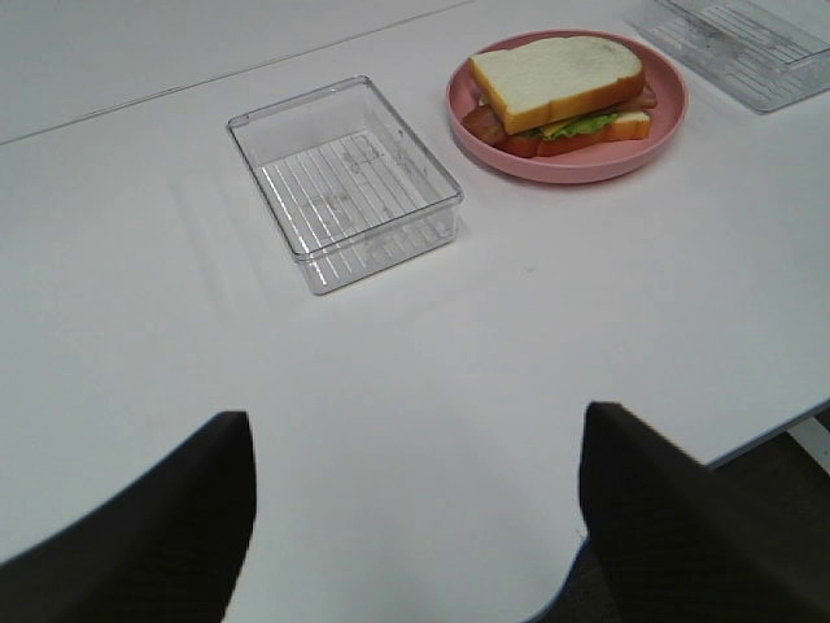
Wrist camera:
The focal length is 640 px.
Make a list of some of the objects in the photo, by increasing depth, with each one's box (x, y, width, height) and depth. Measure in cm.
1. sandwich: [462, 36, 196, 121], 52.0 cm
2. pink plate: [446, 30, 243, 153], 54.2 cm
3. clear plastic basket: [227, 77, 235, 218], 55.1 cm
4. clear plastic basket: [632, 0, 198, 113], 57.2 cm

